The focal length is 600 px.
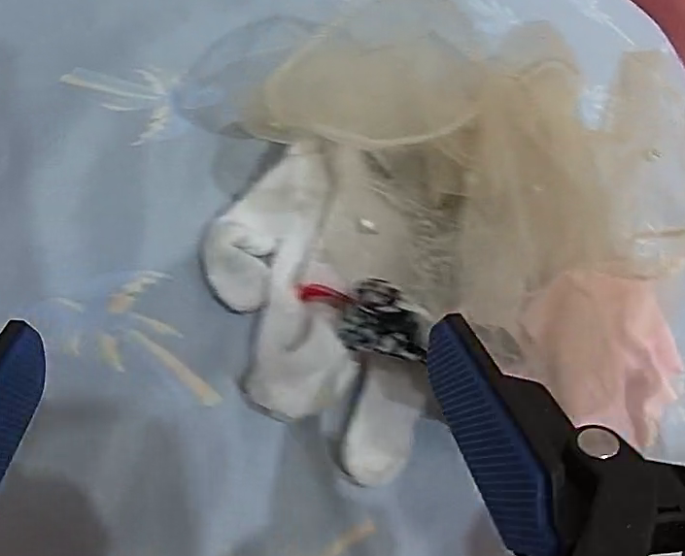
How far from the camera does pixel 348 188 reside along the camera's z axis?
19.9 cm

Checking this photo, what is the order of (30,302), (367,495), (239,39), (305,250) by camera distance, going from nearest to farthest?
(30,302), (367,495), (305,250), (239,39)

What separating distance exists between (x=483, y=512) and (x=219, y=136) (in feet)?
0.530

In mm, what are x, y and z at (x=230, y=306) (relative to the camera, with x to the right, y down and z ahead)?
(-34, 9, 181)

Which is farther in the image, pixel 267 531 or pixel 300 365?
pixel 300 365

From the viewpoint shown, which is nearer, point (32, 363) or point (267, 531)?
point (32, 363)

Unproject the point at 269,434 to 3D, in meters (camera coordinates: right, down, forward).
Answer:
(-0.020, 0.047, 0.173)

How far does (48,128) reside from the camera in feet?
0.583

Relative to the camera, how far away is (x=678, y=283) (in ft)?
0.926

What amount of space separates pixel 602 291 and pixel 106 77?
0.689 feet

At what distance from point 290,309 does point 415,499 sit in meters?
0.075

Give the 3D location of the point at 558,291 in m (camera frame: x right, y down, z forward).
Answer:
(0.083, 0.008, 0.219)

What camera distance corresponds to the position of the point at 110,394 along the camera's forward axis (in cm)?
15.8

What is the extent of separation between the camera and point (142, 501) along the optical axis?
0.498ft

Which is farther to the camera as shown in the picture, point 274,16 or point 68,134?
point 274,16

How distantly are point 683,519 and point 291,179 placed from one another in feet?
0.523

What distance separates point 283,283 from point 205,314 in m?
0.028

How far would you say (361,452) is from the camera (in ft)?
0.596

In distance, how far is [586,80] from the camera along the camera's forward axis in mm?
316

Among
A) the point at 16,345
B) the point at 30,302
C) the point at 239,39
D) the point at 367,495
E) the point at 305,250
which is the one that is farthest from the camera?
the point at 239,39

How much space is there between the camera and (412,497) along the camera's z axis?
0.604 feet

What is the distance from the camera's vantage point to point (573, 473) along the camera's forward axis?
8.0 cm
